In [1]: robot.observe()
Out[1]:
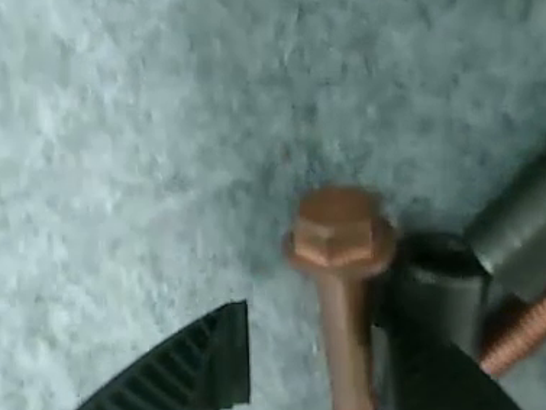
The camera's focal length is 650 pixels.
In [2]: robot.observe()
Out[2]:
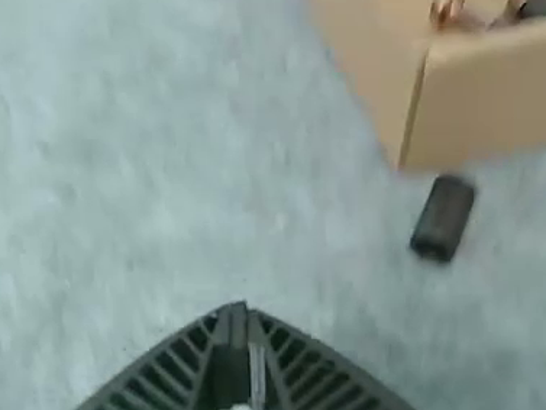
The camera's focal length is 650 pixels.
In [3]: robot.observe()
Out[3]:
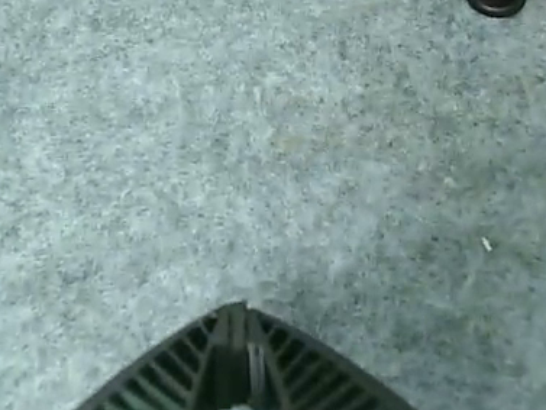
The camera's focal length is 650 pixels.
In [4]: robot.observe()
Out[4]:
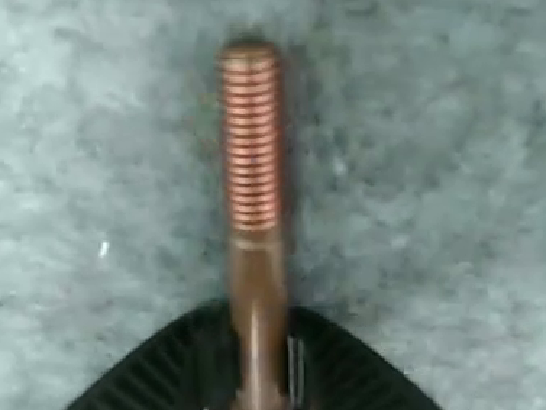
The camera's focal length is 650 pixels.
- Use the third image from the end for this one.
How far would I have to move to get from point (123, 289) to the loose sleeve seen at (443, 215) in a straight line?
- 129 millimeters
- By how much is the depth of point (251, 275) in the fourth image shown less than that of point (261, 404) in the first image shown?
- 43 millimeters
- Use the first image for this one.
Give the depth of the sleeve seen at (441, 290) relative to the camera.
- 118 millimeters
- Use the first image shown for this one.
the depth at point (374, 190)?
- 123 millimeters
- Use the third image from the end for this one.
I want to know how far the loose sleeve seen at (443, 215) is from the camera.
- 256 millimeters
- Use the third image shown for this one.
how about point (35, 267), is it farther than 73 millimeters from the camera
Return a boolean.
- true
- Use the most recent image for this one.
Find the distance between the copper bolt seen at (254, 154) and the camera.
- 94 millimeters
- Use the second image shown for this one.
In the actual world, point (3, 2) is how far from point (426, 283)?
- 272 millimeters
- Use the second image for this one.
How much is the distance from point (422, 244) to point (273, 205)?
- 65 millimeters
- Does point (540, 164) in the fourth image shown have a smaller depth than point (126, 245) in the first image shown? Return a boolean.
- true
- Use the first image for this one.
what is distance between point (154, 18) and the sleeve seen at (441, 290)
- 69 millimeters
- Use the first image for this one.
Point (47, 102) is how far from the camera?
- 117 millimeters
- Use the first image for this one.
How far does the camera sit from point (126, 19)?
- 111 millimeters
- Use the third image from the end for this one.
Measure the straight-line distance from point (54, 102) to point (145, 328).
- 131 millimeters
